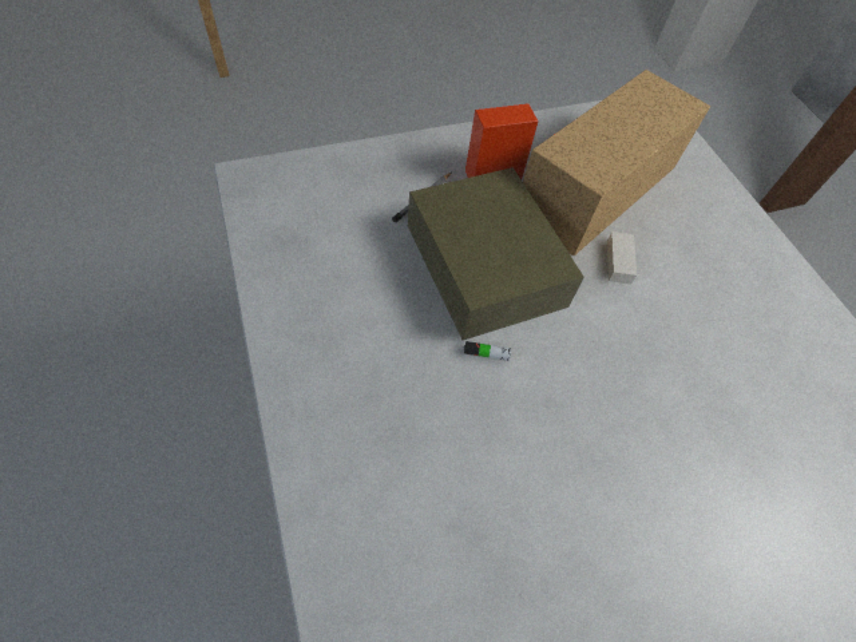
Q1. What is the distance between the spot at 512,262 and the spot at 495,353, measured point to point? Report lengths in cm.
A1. 10.2cm

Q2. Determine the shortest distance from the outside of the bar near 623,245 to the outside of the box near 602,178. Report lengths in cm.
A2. 1.3cm

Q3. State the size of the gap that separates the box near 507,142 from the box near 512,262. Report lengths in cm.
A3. 3.3cm

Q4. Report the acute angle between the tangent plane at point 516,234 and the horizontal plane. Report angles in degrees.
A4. 0 deg

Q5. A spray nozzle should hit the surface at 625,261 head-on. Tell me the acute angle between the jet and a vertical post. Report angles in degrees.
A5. 0 deg

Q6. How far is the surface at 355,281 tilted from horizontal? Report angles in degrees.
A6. 0 deg

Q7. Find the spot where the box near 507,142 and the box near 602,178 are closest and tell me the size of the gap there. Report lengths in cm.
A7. 3.1cm

